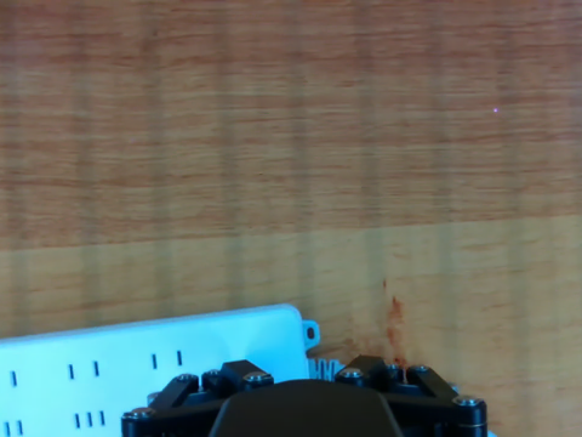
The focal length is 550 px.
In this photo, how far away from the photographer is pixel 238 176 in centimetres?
31.1

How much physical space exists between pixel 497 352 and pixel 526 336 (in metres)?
0.019

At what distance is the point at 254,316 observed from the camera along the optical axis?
28.5 cm

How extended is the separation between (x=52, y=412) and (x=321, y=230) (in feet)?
0.552

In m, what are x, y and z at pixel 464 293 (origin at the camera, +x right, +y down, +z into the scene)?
(0.099, 0.042, 0.308)

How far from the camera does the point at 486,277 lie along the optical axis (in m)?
0.308

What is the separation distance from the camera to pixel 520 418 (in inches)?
12.04

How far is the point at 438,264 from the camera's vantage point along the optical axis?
309 mm

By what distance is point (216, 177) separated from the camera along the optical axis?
31.2 centimetres

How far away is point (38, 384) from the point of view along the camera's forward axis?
28.2 centimetres

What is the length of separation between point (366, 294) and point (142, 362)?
126 mm

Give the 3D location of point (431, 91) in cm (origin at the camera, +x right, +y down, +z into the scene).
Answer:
(8.0, -7.2, 31.0)

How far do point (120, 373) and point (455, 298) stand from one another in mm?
185

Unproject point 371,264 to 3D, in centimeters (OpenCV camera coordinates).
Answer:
(4.6, 2.6, 30.9)

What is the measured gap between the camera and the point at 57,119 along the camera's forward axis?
31.3 cm

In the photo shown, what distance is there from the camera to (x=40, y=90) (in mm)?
314

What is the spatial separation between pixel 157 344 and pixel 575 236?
0.781 feet
